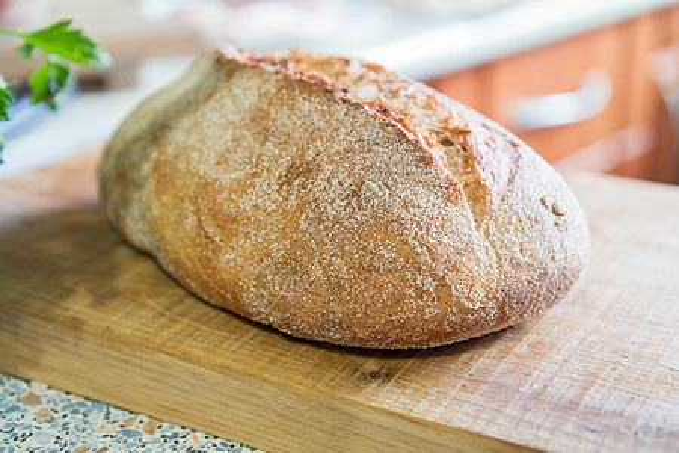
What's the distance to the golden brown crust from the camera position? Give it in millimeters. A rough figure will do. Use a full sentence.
The distance from the camera to the golden brown crust is 594 mm.
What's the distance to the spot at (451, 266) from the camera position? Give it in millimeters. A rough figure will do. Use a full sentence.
The distance from the camera to the spot at (451, 266) is 583 mm.
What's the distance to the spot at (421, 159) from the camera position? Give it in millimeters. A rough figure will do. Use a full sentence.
The distance from the camera to the spot at (421, 159) is 597 mm.
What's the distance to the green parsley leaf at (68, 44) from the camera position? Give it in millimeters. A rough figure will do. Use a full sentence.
The distance from the camera to the green parsley leaf at (68, 44) is 646 mm.
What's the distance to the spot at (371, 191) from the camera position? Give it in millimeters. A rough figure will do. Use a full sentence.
The distance from the camera to the spot at (371, 191) is 592 mm.
